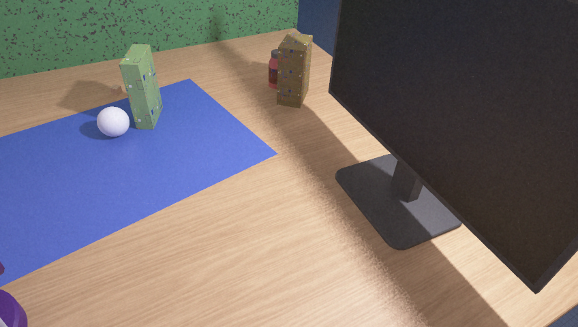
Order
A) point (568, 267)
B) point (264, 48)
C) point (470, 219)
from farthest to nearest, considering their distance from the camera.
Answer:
1. point (264, 48)
2. point (568, 267)
3. point (470, 219)

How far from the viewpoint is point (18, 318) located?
1.669 ft

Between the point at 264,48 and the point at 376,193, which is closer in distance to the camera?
the point at 376,193

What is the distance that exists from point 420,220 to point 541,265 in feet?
0.743

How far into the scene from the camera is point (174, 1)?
111.6cm

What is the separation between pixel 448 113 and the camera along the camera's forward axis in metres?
0.563

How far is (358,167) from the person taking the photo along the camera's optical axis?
0.800 metres

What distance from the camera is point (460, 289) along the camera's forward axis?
0.605m

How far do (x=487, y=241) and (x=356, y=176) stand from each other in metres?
0.283

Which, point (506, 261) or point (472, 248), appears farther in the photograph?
point (472, 248)

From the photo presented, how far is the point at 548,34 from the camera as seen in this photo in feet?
1.336

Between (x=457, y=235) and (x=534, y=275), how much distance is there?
187 millimetres

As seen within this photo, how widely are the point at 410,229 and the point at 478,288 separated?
0.455 feet

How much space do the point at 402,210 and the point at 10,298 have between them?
638 millimetres

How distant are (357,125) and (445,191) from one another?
14.07 inches

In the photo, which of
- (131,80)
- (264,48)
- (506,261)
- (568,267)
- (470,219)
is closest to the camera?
(506,261)

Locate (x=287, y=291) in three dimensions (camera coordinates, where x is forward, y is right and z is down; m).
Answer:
(0.590, -0.002, 0.199)

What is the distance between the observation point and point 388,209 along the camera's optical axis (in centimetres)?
71.4

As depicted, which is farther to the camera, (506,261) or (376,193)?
(376,193)

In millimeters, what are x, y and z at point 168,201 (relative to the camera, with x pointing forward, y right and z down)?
(718, -228, 73)

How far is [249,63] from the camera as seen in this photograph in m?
1.153

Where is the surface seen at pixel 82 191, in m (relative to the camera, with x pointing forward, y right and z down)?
(0.728, -0.398, 0.054)

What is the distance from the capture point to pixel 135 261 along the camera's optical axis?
618mm
